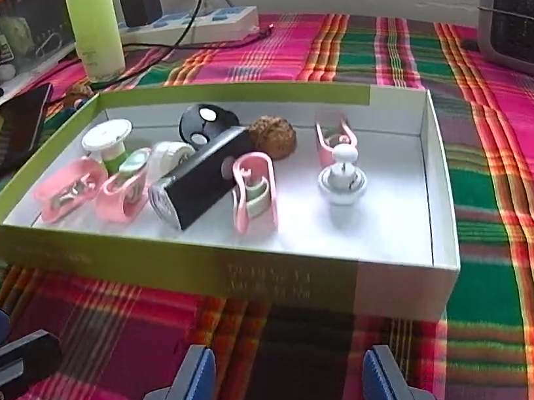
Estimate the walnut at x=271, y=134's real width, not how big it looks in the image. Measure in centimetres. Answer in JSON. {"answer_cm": 2.6}
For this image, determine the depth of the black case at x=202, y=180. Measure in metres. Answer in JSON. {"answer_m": 0.203}
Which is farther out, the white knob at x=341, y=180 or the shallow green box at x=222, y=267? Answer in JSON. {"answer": "white knob"}
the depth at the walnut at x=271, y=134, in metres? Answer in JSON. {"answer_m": 0.225}
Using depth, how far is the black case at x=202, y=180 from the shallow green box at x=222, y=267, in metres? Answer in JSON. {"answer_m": 0.066}
